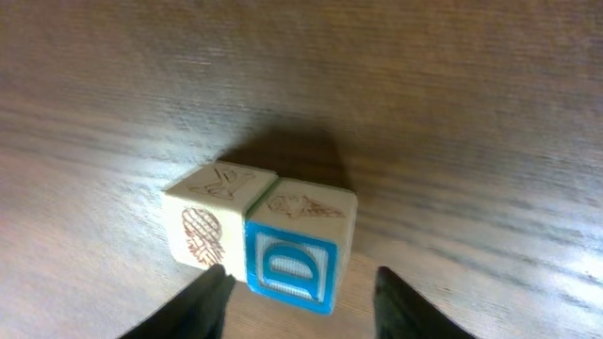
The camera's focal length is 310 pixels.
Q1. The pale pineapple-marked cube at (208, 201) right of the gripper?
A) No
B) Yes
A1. A) No

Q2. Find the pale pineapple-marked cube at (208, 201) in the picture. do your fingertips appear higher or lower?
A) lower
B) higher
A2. A) lower

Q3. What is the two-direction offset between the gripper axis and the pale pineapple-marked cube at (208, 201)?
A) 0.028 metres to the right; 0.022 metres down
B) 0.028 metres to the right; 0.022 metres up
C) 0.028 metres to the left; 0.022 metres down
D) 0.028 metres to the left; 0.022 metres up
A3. D) 0.028 metres to the left; 0.022 metres up

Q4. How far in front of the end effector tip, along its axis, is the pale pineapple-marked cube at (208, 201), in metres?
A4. 0.011 metres.

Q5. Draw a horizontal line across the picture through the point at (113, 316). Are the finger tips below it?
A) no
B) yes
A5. A) no

